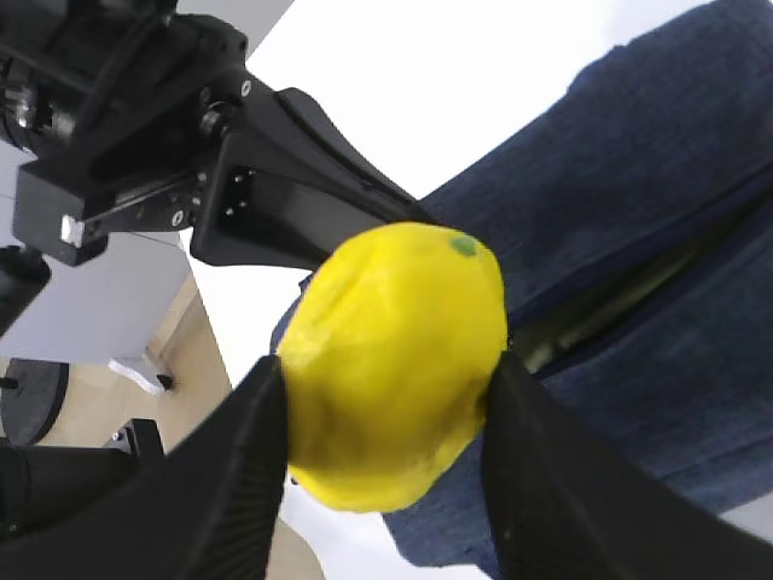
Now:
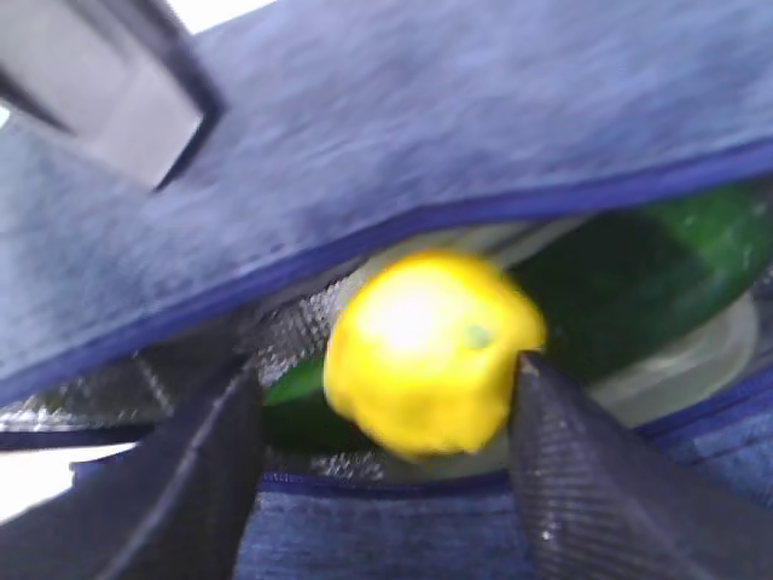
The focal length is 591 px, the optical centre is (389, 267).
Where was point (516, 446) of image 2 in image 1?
on the gripper
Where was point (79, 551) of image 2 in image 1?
on the gripper
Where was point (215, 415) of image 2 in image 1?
on the gripper
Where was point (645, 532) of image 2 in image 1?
on the gripper
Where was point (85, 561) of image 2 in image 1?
on the gripper
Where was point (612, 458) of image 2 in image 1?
on the gripper
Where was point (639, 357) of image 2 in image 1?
out of view
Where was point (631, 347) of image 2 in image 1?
out of view
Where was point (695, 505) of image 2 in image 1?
on the gripper
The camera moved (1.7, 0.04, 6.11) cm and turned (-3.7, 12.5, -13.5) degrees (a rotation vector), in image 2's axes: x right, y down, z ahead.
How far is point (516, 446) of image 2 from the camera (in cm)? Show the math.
Same point in image 1: it moves with the camera, so can't triangulate
Depth: about 11.6 cm
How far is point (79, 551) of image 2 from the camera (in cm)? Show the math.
Same point in image 1: it moves with the camera, so can't triangulate
Depth: about 6.1 cm
